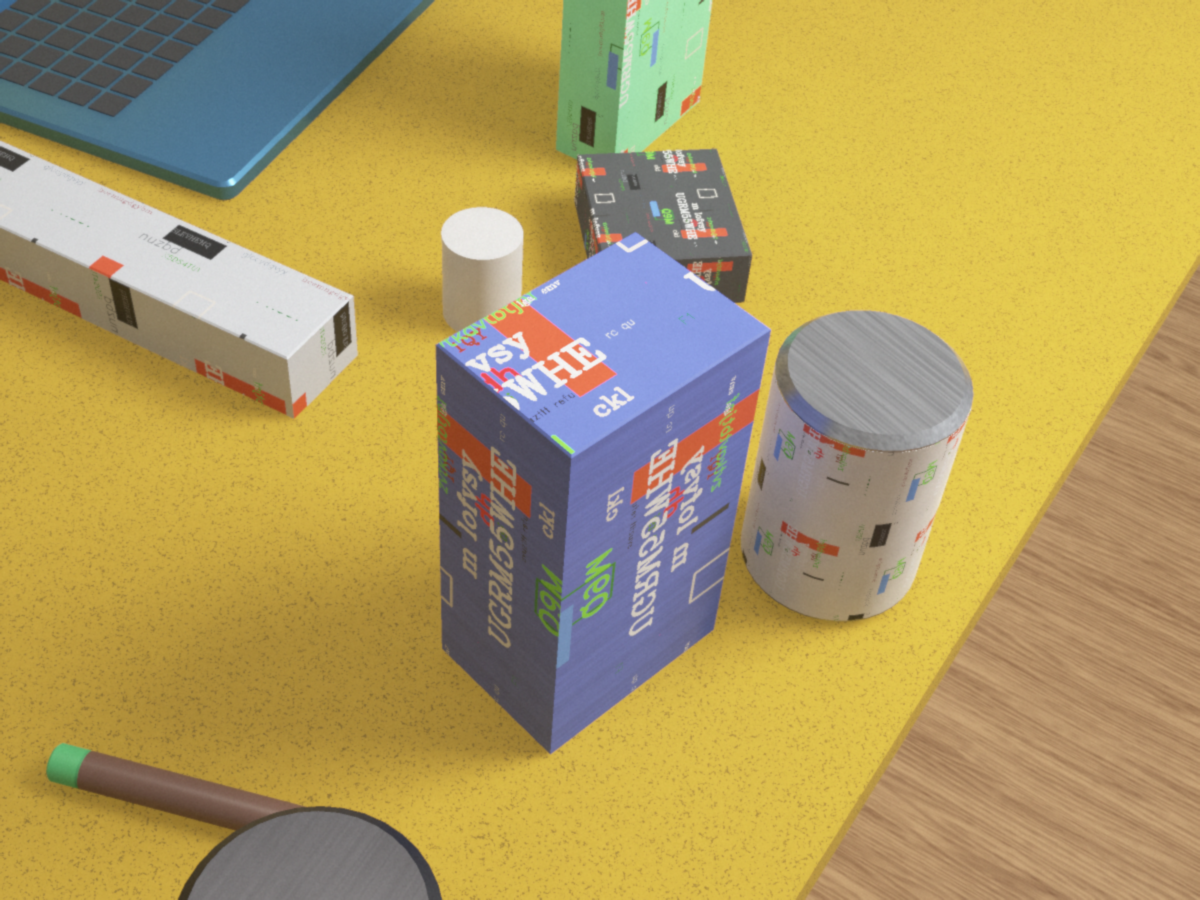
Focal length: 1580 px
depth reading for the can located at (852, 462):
569 mm.
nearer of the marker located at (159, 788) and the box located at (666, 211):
The marker.
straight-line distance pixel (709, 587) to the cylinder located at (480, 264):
197 mm.
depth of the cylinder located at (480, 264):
710 mm.
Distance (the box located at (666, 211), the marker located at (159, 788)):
367 mm.
